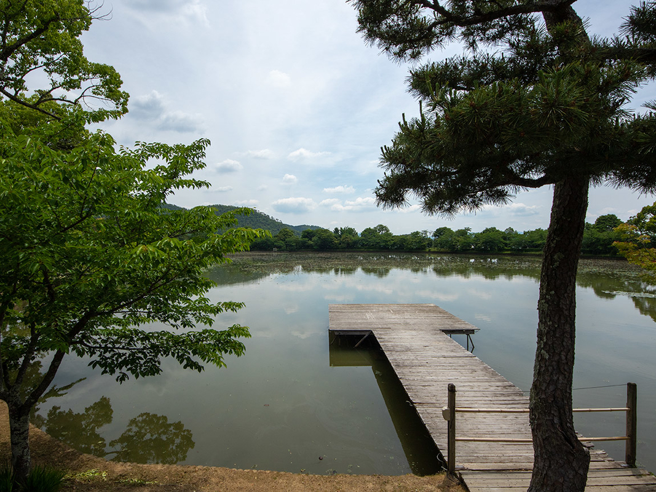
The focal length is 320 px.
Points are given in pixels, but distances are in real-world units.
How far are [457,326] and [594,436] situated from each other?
4487 millimetres

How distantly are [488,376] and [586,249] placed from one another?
41313 mm

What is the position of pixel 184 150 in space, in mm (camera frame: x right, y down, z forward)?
(-1934, -1280, 4257)

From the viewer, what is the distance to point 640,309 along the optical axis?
1400 centimetres

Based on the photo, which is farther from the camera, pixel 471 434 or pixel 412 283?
pixel 412 283

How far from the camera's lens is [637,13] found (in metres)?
2.58

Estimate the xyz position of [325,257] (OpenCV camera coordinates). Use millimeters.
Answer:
(-409, 1701, 45567)

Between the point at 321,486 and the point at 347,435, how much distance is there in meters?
1.60

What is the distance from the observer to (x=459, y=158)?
7.56 ft

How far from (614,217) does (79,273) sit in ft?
181

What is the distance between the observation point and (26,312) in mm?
3317

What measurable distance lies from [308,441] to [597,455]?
405cm

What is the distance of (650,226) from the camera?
9713mm

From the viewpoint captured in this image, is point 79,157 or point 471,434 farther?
point 471,434

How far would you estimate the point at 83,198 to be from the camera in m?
2.62

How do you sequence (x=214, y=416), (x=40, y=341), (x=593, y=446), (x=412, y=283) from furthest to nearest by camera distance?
(x=412, y=283)
(x=214, y=416)
(x=593, y=446)
(x=40, y=341)

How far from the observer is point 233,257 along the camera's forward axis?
144 feet

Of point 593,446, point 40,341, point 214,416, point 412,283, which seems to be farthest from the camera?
point 412,283

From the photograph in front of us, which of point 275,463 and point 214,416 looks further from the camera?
point 214,416

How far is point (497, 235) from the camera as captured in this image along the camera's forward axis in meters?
50.1

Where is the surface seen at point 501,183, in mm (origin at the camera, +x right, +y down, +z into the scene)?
(1497, -539, 2796)

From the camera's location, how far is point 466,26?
3.49 meters

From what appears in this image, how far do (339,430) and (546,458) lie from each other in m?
3.67
